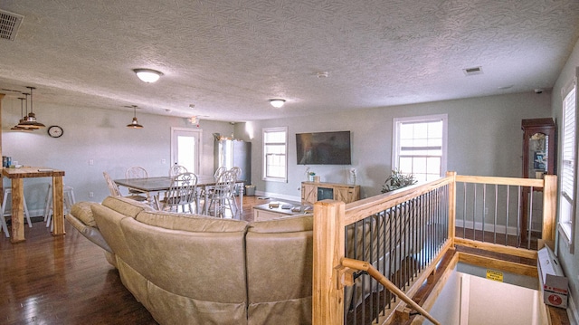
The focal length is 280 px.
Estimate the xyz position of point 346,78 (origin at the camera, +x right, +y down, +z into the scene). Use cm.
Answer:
(74, -110, 367)

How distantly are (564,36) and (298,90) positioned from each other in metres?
2.96

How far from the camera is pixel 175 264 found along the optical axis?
180cm

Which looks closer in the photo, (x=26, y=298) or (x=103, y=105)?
(x=26, y=298)

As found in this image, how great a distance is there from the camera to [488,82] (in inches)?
151

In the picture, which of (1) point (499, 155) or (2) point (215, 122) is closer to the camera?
(1) point (499, 155)

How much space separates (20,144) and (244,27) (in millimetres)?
5996

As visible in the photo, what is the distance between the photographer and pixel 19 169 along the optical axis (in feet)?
15.0

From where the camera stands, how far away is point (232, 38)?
245cm

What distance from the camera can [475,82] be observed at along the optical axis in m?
3.83

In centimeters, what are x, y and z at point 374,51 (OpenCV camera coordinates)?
(81, -107, 271)

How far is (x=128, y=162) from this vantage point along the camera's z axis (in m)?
6.92

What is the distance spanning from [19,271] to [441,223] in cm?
487

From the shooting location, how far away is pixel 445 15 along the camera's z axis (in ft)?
6.62

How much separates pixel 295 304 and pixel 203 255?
65cm

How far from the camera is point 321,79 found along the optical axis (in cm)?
374

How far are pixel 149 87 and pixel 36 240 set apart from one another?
280cm

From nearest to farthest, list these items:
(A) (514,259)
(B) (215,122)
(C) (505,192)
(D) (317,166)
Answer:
(A) (514,259) < (C) (505,192) < (D) (317,166) < (B) (215,122)

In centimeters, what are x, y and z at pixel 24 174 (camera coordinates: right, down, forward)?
(-380, 17, 404)

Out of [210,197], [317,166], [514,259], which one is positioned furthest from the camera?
[317,166]

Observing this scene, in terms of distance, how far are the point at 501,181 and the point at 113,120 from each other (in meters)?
7.59

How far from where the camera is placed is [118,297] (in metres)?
2.57

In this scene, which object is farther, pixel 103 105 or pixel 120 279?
pixel 103 105
